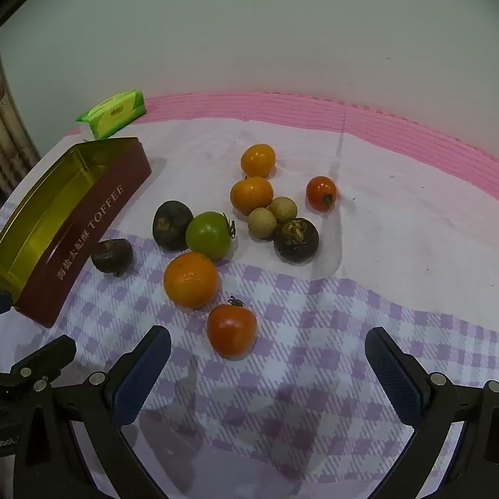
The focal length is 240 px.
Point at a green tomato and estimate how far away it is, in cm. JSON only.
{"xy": [209, 234], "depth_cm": 17.5}
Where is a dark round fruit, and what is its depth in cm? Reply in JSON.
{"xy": [173, 217], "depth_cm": 18.9}
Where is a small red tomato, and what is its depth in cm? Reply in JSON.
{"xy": [320, 187], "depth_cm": 21.3}
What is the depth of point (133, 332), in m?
0.153
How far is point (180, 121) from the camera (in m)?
0.380
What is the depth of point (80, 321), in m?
0.150
